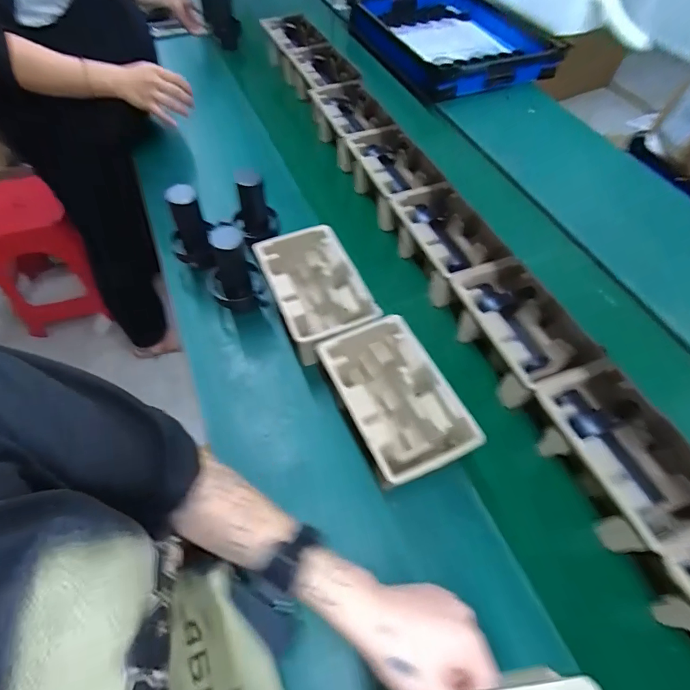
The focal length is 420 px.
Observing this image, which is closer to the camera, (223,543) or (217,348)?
(223,543)

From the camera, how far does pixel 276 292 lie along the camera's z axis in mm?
687

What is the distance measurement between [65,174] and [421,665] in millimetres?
1161

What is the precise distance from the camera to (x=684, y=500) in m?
0.580

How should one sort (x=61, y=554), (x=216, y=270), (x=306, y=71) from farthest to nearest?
(x=306, y=71) → (x=216, y=270) → (x=61, y=554)

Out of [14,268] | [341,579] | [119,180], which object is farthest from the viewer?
[14,268]

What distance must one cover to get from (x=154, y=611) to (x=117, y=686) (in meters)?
0.036

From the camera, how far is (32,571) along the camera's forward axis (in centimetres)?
17.5

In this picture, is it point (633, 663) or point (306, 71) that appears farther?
point (306, 71)

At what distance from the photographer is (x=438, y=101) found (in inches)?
46.78

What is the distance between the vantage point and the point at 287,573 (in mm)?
350

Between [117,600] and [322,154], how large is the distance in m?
1.177

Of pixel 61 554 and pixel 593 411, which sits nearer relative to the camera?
pixel 61 554

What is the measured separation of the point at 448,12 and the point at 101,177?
1.471m

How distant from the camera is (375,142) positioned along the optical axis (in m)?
0.966

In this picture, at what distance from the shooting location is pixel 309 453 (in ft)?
2.175

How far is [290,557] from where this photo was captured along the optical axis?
1.151ft

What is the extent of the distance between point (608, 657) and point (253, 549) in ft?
1.806

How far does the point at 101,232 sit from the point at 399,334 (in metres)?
1.015

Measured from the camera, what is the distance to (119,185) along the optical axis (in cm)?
98.6

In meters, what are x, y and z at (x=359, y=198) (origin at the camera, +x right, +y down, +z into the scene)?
(0.034, -0.373, 1.045)

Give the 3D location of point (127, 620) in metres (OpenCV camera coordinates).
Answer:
(-0.111, 0.139, 0.213)

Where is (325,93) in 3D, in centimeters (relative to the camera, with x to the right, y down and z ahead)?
(-5.2, -64.5, 103.1)
